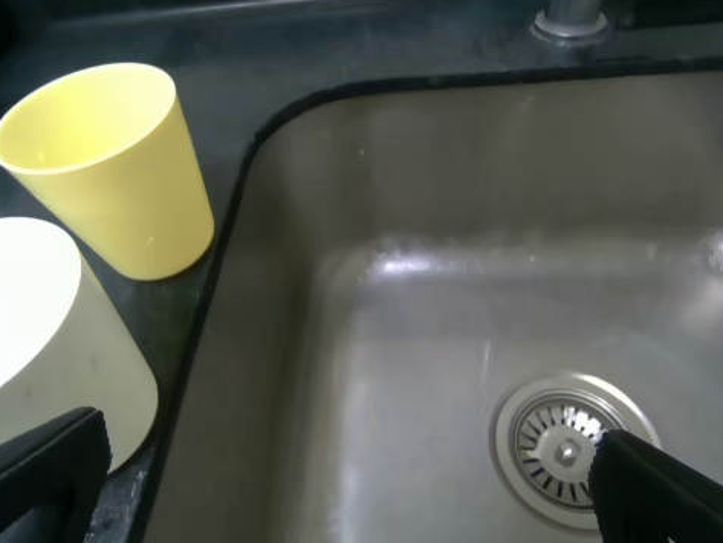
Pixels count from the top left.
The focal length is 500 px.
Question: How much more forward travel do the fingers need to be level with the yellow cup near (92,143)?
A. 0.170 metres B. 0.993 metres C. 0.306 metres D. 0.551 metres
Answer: A.

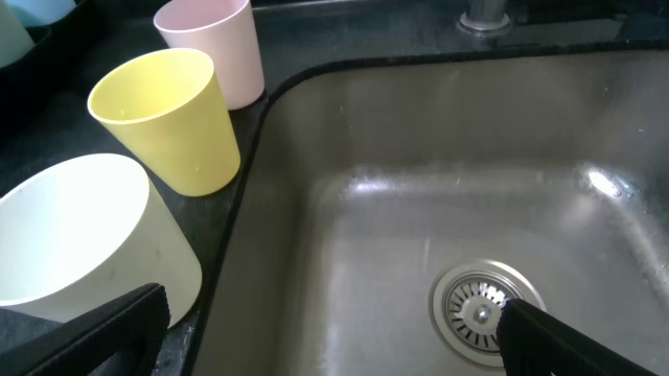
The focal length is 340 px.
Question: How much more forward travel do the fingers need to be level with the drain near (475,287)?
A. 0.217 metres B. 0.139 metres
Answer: A.

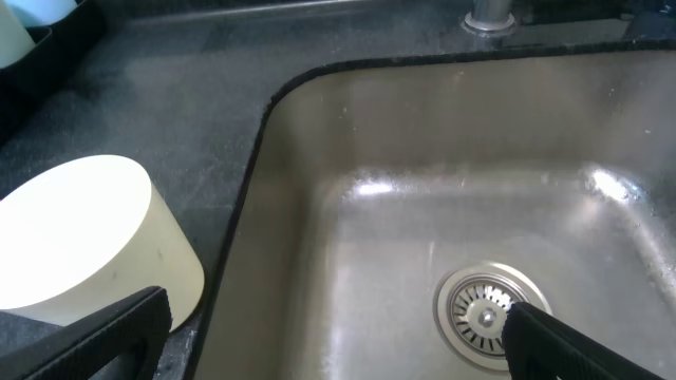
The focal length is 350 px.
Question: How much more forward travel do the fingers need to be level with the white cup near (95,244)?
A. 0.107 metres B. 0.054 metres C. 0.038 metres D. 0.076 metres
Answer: C.

